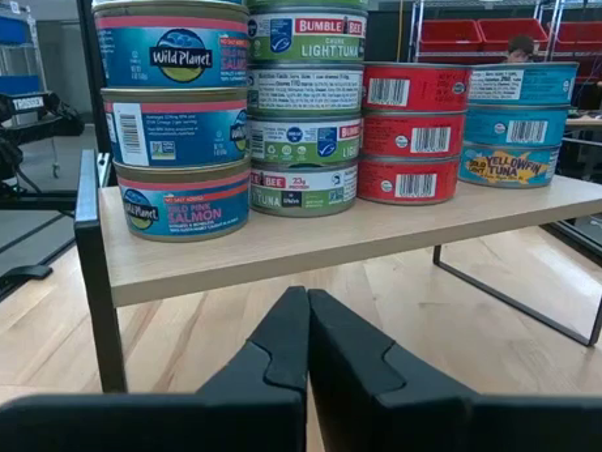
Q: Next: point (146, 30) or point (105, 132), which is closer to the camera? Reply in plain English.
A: Going with point (146, 30).
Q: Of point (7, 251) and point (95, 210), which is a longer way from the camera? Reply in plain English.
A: It would be point (7, 251).
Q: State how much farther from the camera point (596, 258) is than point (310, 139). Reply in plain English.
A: Just about 31.2 centimetres.
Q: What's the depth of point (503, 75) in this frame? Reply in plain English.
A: Depth: 33.2 centimetres.
